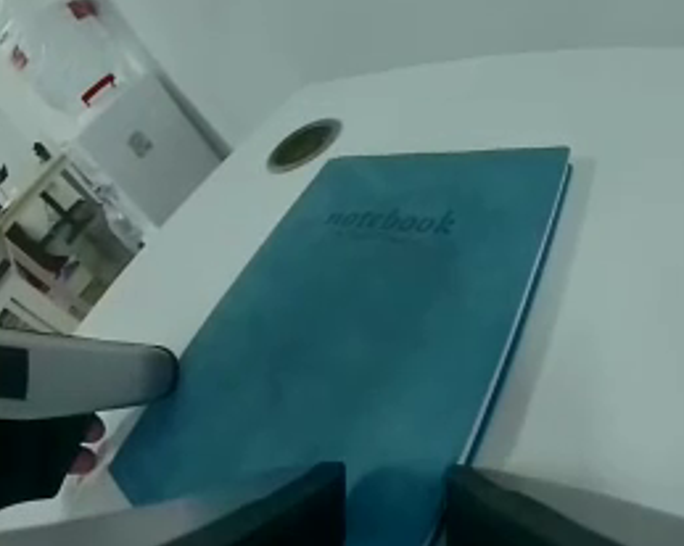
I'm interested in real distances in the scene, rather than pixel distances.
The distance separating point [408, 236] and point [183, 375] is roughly 12 cm.
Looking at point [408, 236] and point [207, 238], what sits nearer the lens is point [408, 236].
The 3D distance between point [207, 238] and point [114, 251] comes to 299 cm.
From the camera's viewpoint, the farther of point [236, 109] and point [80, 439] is point [236, 109].
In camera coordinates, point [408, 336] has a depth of 14 cm.
